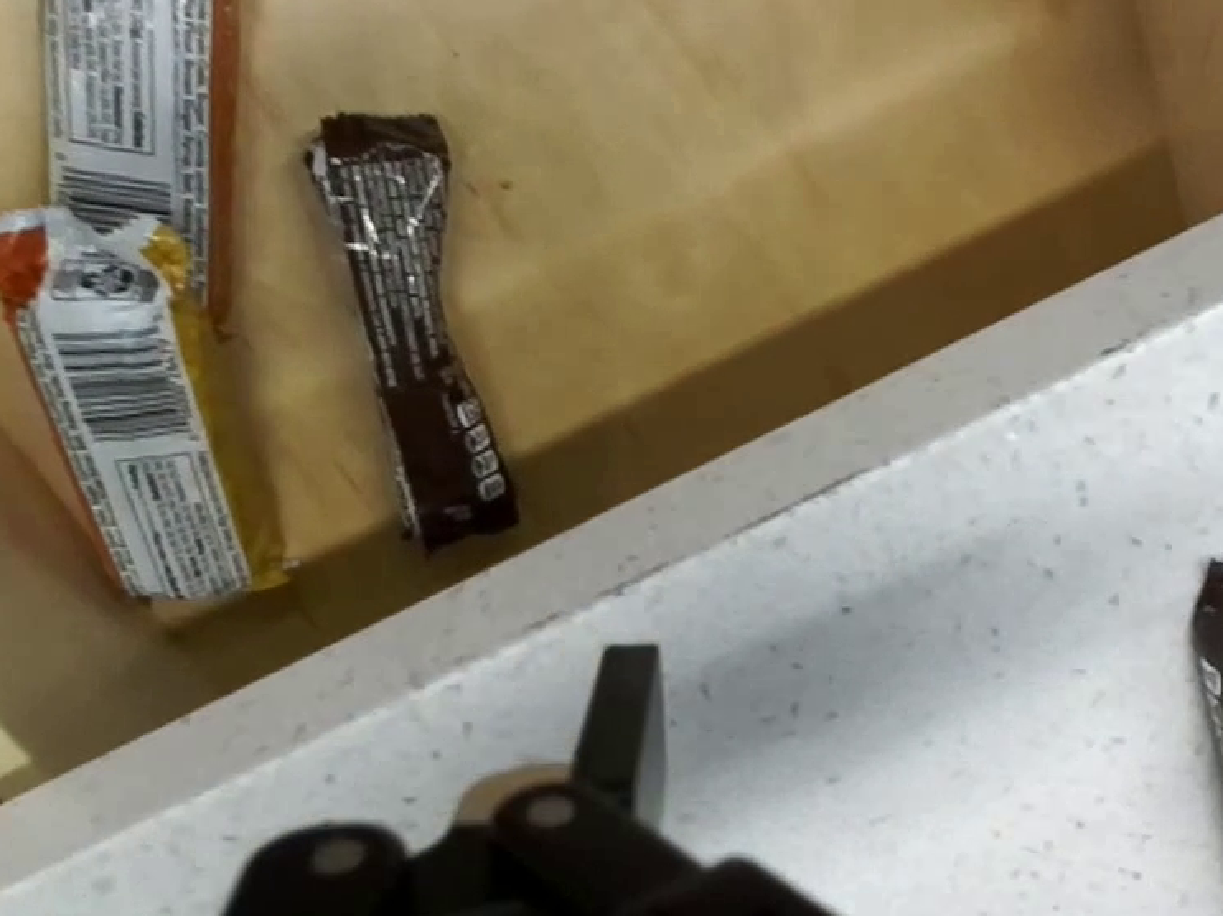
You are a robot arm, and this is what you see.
Based on the photo, the length of the printed wrapper at (109, 322) is estimated at 4 inches.
Along the camera's viewing axis, the printed wrapper at (109, 322) is 11 inches out.
The white label at (160, 63) has a depth from the camera of 11 inches.
